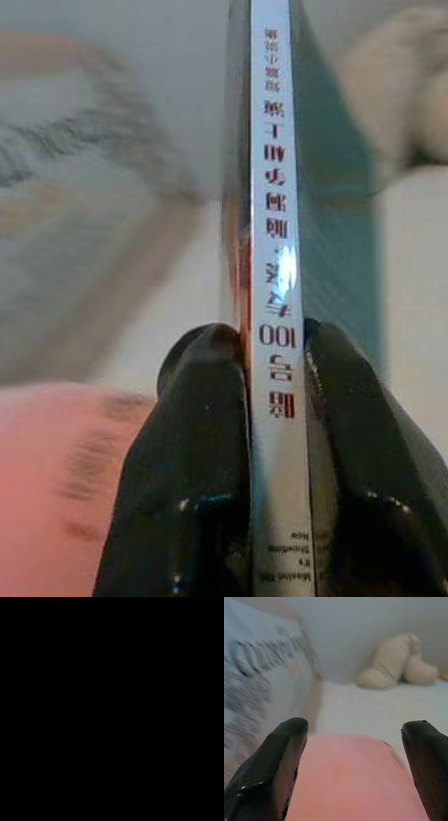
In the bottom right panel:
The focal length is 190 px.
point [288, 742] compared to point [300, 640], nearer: point [288, 742]
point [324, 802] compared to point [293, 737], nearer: point [293, 737]
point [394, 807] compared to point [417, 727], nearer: point [417, 727]
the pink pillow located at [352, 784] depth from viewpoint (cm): 23.9
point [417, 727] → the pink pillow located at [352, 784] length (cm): 17.2
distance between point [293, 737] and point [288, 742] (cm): 0.7
